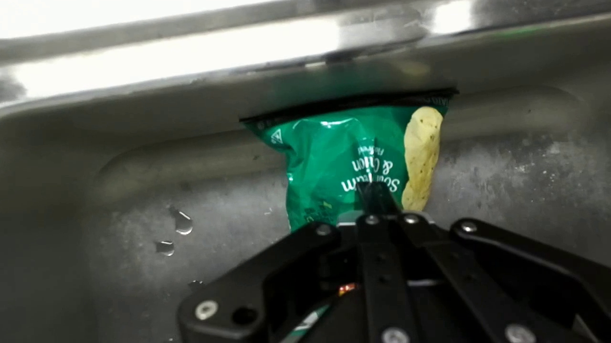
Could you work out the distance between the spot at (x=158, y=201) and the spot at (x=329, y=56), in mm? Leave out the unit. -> 176
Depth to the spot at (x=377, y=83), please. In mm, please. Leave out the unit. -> 171
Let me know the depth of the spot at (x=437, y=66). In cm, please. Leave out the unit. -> 16.1
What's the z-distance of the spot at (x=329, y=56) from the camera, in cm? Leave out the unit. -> 13.7
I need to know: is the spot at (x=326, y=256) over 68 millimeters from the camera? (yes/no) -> yes
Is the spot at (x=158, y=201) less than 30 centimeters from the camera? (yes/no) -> yes
